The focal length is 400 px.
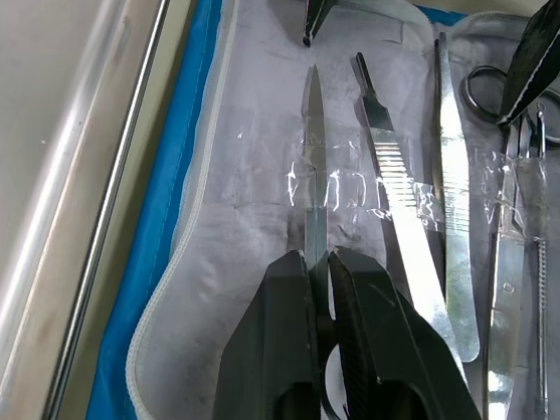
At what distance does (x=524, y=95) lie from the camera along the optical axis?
133 mm

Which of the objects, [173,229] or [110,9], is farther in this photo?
[110,9]

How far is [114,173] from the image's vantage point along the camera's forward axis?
0.124 metres

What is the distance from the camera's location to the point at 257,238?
4.66 inches

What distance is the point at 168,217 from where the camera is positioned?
0.117 meters

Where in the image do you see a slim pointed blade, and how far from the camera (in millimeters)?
(316, 173), 127 millimeters

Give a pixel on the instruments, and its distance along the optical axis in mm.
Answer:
[401, 231], 120 mm

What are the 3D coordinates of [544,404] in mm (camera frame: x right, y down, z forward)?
(79, 58, 114)

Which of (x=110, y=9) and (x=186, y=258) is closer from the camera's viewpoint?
(x=186, y=258)

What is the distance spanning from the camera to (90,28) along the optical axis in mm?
144

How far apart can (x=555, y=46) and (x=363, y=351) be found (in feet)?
0.404

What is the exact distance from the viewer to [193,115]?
0.426ft

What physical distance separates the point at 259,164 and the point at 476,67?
96 mm

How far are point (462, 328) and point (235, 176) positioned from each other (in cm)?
8.1

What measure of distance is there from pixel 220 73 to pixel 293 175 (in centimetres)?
4.3

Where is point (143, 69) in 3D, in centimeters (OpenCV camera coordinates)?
(-4.8, -4.9, 13.8)

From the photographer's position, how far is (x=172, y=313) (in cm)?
10.7

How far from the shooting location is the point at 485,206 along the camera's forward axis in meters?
0.129
